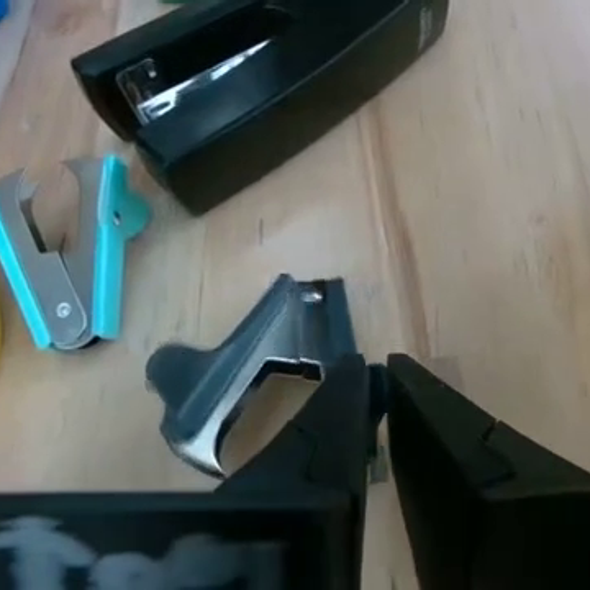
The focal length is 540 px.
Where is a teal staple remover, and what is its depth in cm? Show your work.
Position in the image: (68, 281)
Endpoints: (10, 285), (143, 200)
Apparent span = sqrt((143 - 10)^2 + (285 - 200)^2) = 158 px
True span ≈ 4.3 cm
Distance = focal length * true span / apparent span = 540 * 4.3 / 158 = 14.7 cm
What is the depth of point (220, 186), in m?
0.159
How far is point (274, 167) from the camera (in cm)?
17.0
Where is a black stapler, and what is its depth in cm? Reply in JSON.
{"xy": [225, 82], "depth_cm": 15.3}
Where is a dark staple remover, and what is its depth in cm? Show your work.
Position in the image: (290, 338)
Endpoints: (164, 436), (333, 280)
Apparent span = sqrt((333 - 164)^2 + (436 - 280)^2) = 230 px
True span ≈ 5.7 cm
Distance = focal length * true span / apparent span = 540 * 5.7 / 230 = 13.4 cm
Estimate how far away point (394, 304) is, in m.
0.146
